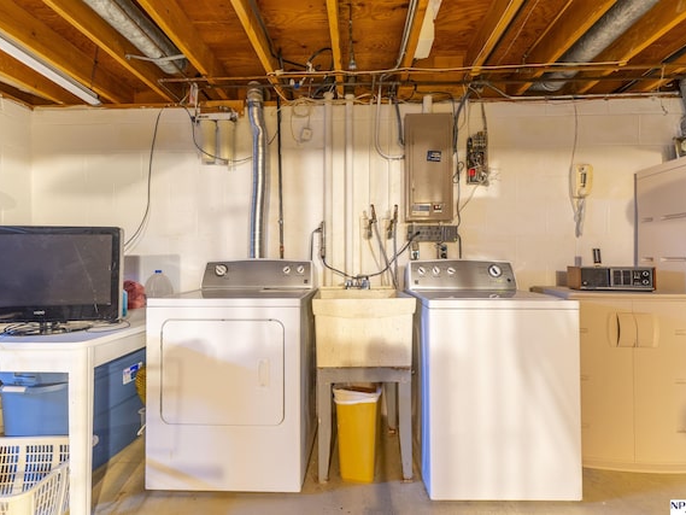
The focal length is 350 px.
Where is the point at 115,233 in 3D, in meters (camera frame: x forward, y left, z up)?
(1.66, 1.08, 0.11)

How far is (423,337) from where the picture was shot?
5.65 feet

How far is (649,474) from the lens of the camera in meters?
1.87

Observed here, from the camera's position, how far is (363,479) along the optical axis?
1.80 m

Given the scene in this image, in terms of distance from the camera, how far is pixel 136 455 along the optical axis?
2043mm

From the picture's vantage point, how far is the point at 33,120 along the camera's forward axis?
2.63m

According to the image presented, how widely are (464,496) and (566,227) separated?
1.88 metres

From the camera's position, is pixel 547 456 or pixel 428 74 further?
pixel 428 74

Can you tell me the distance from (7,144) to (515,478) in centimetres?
371

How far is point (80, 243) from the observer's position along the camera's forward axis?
163cm

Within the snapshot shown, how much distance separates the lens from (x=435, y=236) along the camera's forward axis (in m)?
2.45

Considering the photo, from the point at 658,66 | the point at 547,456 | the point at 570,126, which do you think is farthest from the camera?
the point at 570,126

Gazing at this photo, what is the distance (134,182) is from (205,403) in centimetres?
181

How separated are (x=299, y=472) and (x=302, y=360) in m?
0.51

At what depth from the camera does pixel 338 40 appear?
1862 millimetres

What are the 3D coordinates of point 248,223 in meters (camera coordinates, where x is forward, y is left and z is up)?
(2.54, 0.68, 0.24)

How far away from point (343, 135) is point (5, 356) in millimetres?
2177

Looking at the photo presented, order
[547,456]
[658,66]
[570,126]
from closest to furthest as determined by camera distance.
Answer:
[547,456]
[658,66]
[570,126]

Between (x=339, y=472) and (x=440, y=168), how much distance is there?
192 centimetres

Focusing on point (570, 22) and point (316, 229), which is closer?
point (570, 22)

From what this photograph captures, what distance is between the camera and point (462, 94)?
8.28ft

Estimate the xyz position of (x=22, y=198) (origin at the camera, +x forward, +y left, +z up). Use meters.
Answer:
(2.54, 2.32, 0.43)

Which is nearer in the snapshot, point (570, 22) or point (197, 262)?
point (570, 22)
